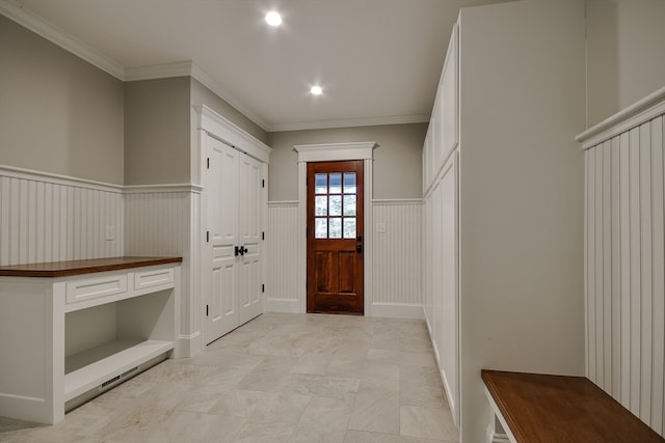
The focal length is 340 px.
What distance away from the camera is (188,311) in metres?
3.02

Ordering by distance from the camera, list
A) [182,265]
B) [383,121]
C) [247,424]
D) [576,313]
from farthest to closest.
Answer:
1. [383,121]
2. [182,265]
3. [247,424]
4. [576,313]

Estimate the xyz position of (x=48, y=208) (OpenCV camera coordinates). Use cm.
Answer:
(-210, -10, 253)

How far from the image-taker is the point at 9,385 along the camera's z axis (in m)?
2.02

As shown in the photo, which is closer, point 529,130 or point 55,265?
point 529,130

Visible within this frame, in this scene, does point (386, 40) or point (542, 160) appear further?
point (386, 40)

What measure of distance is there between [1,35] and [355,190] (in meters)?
3.53

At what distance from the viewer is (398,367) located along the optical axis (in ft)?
9.14

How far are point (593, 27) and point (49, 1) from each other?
3160 mm

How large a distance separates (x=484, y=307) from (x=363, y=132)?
3381 mm

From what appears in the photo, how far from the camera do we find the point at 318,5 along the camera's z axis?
89.8 inches

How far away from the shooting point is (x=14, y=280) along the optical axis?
2016 mm

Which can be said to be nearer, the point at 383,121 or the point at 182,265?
the point at 182,265

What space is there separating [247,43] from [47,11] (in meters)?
1.34

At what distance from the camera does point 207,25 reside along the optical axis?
2496mm

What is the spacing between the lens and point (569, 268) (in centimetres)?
159

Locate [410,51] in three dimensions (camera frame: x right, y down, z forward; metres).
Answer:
(0.66, -1.43, 2.86)

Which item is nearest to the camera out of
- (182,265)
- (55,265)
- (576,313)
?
(576,313)

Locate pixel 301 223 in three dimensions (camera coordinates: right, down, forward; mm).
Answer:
(-421, 29, 4703)

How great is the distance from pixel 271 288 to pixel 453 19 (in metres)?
3.77

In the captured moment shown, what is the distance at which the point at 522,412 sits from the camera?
1.28 m

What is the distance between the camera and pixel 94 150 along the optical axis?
9.54 ft

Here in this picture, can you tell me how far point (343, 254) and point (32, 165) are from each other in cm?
328
